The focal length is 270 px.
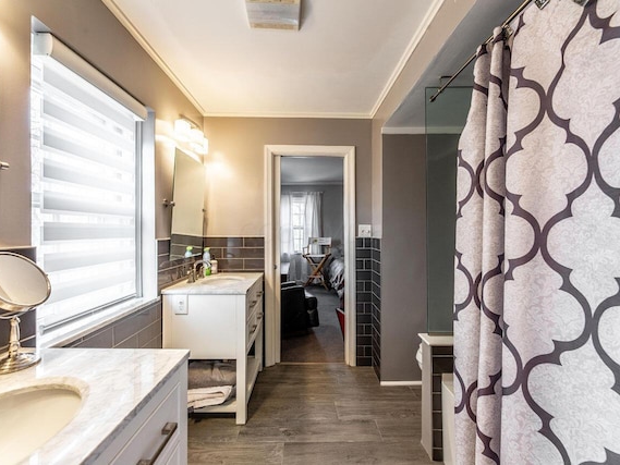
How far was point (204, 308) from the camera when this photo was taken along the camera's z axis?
1777 millimetres

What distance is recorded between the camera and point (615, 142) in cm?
61

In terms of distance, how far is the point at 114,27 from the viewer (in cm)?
136

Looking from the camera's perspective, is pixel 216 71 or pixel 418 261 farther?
pixel 418 261

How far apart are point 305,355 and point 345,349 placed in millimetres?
433

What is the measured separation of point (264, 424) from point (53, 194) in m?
1.72

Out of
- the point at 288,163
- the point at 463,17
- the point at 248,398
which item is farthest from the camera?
the point at 288,163

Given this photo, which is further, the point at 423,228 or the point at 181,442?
the point at 423,228

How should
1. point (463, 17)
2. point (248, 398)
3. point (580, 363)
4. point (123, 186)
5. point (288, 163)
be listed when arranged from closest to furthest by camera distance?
point (580, 363) → point (463, 17) → point (123, 186) → point (248, 398) → point (288, 163)

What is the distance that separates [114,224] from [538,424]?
1.96 metres

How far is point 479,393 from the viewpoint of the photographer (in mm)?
940

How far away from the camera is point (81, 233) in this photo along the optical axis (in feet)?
4.23

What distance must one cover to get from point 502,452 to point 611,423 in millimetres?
340

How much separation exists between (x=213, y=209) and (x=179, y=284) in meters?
0.83

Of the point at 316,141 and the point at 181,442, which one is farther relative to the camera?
the point at 316,141

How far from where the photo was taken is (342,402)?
2007 millimetres

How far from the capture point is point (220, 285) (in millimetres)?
1876

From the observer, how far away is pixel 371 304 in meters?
2.59

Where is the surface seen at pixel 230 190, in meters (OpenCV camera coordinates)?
(-0.75, -0.40, 2.57)

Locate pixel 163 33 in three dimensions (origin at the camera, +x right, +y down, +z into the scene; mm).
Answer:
(-819, -1116, 1524)

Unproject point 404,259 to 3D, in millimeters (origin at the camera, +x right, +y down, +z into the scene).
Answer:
(785, 226, 2288)

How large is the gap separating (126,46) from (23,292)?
4.43ft

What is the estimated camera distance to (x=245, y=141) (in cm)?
257
